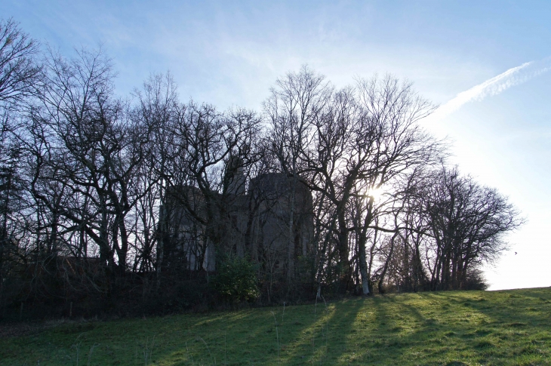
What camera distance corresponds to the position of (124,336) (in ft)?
53.5

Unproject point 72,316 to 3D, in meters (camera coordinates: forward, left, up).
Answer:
(23.94, 12.03, -7.90)

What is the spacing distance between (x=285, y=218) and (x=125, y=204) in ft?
35.4

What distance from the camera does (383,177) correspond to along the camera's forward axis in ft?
89.8

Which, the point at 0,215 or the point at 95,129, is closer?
the point at 0,215

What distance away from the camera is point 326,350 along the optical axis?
10586 mm

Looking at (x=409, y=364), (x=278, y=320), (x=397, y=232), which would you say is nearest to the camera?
(x=409, y=364)

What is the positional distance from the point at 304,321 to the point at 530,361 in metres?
9.62

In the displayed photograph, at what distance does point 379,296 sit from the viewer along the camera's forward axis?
2523 centimetres

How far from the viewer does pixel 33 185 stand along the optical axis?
21.8m

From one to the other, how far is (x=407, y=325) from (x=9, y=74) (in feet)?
64.2

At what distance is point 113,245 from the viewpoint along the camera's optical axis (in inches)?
966

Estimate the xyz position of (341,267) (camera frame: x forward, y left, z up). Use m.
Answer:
(25.88, -4.22, -5.41)

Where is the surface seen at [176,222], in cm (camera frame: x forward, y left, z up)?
(2741, 667, -271)

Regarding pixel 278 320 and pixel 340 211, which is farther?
pixel 340 211

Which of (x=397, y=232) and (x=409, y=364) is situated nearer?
(x=409, y=364)

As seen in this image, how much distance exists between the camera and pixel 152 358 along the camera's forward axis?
11.5 m

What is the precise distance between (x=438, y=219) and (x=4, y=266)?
84.9 feet

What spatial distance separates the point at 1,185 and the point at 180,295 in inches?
432

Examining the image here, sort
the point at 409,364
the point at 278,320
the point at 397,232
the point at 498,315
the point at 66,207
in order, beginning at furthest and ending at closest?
the point at 397,232, the point at 66,207, the point at 278,320, the point at 498,315, the point at 409,364

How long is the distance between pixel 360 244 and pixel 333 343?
16847 mm

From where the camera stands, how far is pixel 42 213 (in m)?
21.7

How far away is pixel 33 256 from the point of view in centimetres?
2095
